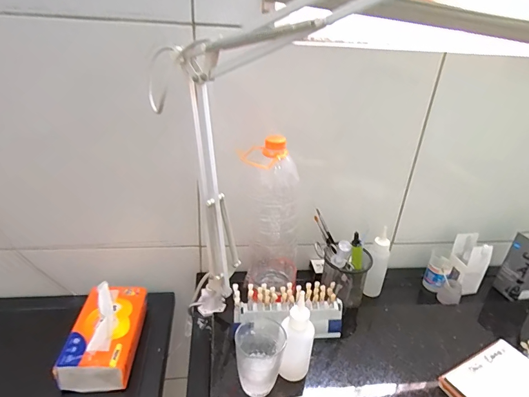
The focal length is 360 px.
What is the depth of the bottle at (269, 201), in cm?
63.0
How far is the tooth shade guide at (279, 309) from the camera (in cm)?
58.0
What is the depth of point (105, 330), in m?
0.563
